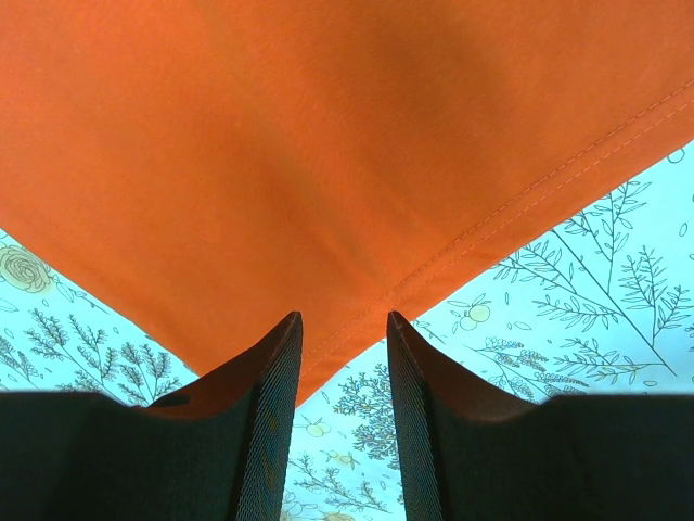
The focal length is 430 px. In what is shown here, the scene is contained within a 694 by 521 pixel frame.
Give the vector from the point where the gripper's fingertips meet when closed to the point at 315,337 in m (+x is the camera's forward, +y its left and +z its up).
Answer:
(0.063, 0.015, -0.016)

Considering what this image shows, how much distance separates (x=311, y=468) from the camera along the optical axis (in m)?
0.268

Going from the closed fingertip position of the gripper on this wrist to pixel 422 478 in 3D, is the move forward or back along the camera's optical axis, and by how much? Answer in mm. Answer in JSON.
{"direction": "back", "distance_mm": 75}

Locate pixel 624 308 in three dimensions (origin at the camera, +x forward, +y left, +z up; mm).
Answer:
(190, -125, -20)

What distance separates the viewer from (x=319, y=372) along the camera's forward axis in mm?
221

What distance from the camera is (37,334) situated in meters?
0.231

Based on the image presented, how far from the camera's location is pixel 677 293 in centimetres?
18.4

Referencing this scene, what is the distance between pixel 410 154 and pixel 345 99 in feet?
0.105

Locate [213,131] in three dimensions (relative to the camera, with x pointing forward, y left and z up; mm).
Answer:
(166, 53, 52)

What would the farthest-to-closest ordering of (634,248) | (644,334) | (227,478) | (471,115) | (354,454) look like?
(354,454)
(644,334)
(634,248)
(471,115)
(227,478)

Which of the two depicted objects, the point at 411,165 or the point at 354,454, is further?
the point at 354,454

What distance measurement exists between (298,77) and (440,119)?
0.054 m

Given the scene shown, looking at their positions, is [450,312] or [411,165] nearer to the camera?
[411,165]

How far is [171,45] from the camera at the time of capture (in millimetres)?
152

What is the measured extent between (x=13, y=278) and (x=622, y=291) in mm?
292

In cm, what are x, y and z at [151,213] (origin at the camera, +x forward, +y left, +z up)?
(18.7, 8.6, 2.3)

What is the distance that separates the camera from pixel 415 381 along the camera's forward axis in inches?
3.39

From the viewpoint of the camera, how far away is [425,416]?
7.2 cm

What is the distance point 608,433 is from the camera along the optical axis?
0.032 meters

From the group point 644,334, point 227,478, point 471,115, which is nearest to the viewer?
point 227,478

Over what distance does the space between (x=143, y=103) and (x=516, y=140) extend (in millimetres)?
142

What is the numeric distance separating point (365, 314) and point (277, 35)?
0.399 feet

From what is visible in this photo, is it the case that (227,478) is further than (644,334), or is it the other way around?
(644,334)

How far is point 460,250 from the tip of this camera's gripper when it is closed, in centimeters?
6.4

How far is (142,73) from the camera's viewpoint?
0.517 feet

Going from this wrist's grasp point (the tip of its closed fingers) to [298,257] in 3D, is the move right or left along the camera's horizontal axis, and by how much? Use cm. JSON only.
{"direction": "left", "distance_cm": 2.0}

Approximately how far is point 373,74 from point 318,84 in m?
0.020
